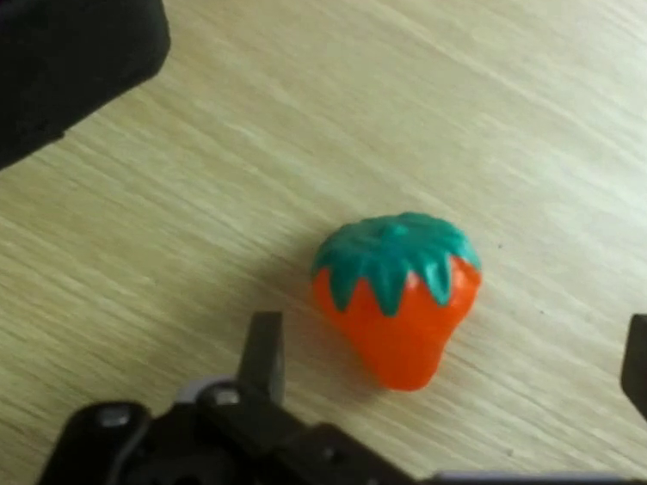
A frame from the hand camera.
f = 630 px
In this image, the depth of the spot at pixel (581, 312) is roughly 20.3 centimeters.
In this image, the depth of the spot at pixel (553, 463) is roughly 19.6 centimeters.
In this image, the depth of the spot at pixel (476, 17) is roughly 20.7 centimeters.
In this image, the depth of the spot at pixel (444, 273) is roughly 15.8 centimeters.
In this image, the depth of the spot at pixel (396, 226) is roughly 16.6 centimeters.
In this image, the depth of the spot at pixel (336, 259) is roughly 16.3 centimeters.
The spot at pixel (238, 35) appears at a camera distance of 19.2 centimeters.
